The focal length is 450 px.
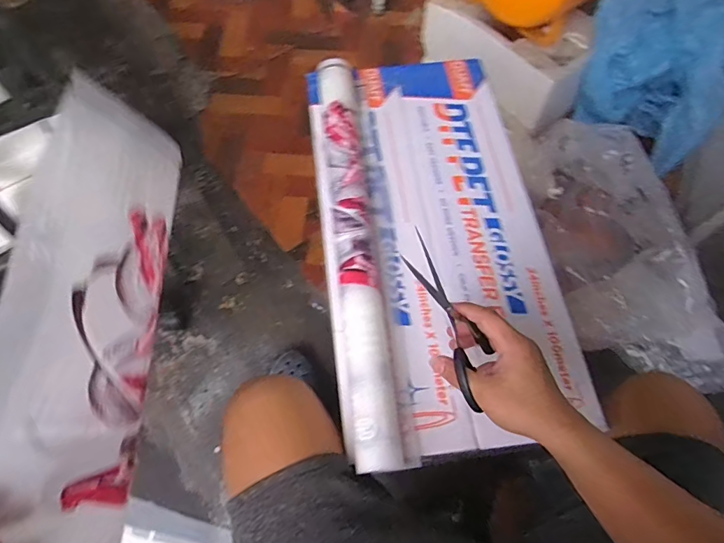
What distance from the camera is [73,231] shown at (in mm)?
416

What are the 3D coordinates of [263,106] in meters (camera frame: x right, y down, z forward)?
(-0.298, -0.500, 1.363)

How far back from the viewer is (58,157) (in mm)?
398

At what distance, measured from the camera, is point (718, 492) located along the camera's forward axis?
1030 millimetres

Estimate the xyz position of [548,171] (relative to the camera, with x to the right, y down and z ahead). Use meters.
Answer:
(0.491, -0.265, 1.197)

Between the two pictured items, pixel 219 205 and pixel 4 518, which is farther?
pixel 219 205

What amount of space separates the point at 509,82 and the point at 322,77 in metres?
0.716

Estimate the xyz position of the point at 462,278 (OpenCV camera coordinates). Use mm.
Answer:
(135, 10, 606)

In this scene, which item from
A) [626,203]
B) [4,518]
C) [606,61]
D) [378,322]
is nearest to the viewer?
[4,518]

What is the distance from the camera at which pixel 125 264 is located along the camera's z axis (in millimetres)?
470

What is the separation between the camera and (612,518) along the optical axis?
387 millimetres

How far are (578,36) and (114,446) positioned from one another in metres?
1.355

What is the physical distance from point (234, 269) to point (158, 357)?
27.1 cm

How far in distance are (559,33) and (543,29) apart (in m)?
0.052

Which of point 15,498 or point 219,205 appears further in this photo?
point 219,205

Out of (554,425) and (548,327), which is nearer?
(554,425)

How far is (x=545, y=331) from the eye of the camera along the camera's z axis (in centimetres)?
57.5

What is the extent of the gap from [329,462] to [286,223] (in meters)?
0.810

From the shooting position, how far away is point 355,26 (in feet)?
5.295

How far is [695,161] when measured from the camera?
1106 mm

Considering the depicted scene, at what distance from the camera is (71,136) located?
1.330ft

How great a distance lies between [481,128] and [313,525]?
0.601 metres

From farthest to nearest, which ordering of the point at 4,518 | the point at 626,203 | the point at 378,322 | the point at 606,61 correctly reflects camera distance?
the point at 606,61, the point at 626,203, the point at 378,322, the point at 4,518
